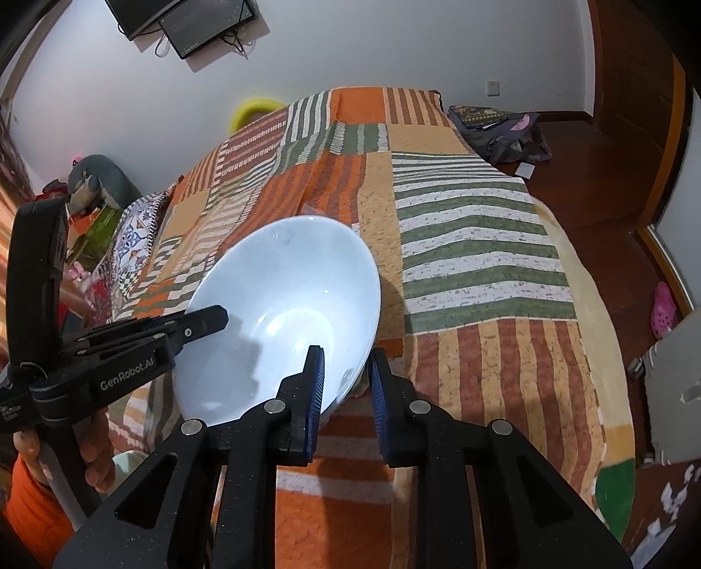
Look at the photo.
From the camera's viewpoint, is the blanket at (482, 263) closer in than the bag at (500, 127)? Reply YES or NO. YES
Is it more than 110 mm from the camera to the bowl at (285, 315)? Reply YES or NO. YES
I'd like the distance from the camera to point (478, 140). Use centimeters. It's roughly 97.3 cm from the lens.
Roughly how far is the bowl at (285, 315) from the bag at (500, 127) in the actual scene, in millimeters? Best guess: 1245 mm.
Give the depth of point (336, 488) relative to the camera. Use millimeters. Around 122 mm.
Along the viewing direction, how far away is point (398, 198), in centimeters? It's about 23.5 cm away.
